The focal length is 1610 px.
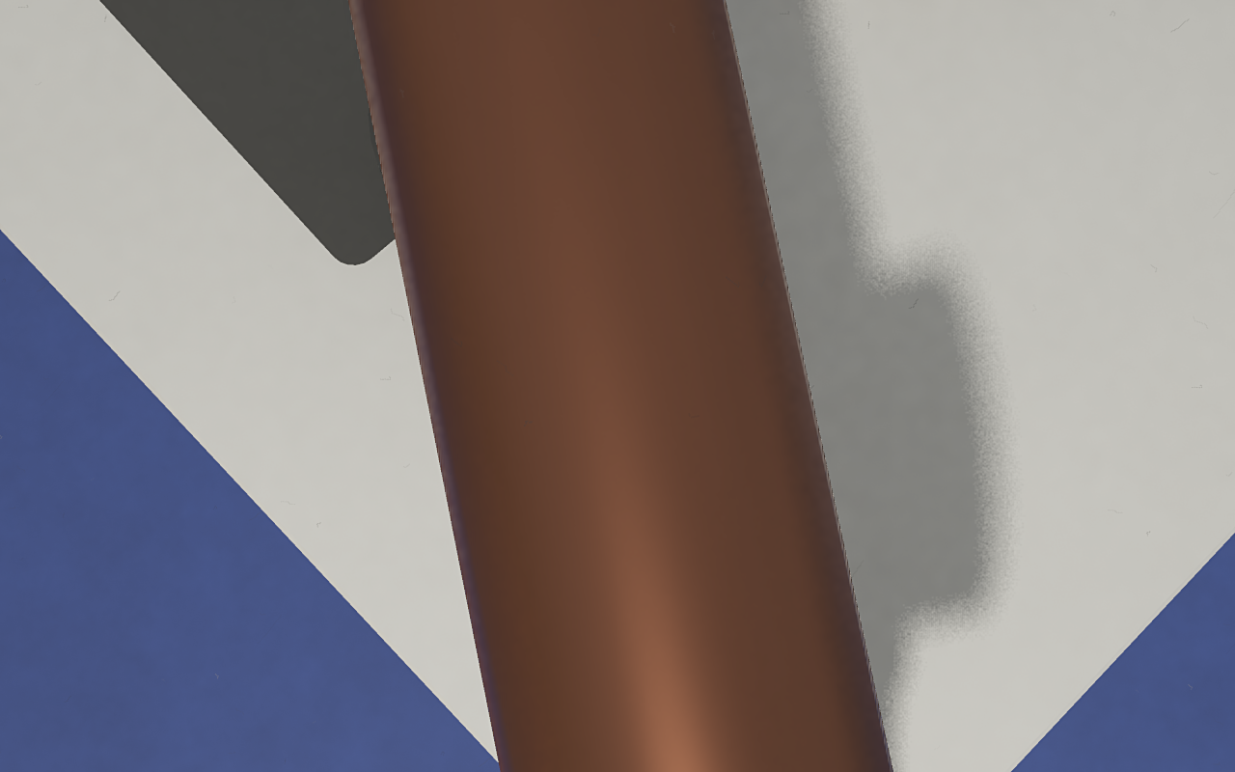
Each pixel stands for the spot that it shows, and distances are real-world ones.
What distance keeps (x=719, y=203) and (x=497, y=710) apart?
0.355ft

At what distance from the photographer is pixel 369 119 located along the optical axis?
0.699 m

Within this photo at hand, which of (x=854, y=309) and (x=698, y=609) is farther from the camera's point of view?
(x=854, y=309)

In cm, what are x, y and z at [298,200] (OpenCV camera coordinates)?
(-14.4, -8.4, 72.3)

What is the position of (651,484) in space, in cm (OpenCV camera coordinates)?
(0.6, 1.8, 29.3)

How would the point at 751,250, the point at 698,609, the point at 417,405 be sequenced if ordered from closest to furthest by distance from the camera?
the point at 698,609
the point at 751,250
the point at 417,405

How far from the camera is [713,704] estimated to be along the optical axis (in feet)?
0.952

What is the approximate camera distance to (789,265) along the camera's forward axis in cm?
71.5

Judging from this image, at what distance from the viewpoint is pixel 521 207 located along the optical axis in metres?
0.299

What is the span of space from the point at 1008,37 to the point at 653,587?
1.713 ft

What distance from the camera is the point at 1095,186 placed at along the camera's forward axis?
0.724 m

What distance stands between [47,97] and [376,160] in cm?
16.6

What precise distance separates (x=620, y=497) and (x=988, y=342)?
0.446 m

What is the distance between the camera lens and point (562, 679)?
0.296 m

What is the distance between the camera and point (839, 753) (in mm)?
298

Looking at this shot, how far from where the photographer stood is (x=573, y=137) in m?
0.299

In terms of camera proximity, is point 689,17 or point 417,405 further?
point 417,405

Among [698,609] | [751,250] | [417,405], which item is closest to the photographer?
[698,609]

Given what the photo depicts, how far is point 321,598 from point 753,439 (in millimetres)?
1275

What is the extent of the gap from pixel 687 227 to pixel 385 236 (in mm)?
434

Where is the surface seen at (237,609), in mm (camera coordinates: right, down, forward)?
(-360, 212, 1522)

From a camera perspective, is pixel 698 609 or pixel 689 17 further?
pixel 689 17

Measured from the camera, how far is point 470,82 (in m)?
0.303
